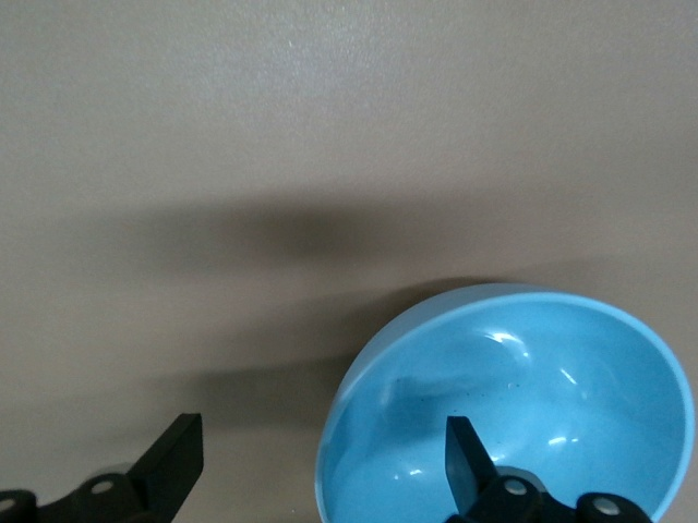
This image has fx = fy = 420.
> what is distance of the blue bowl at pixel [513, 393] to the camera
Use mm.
186 mm
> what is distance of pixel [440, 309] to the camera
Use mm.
154 mm
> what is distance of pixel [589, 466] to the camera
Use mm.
177 mm
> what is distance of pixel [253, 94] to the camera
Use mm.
153 mm
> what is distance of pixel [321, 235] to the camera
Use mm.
170 mm
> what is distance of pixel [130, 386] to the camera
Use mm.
182 mm
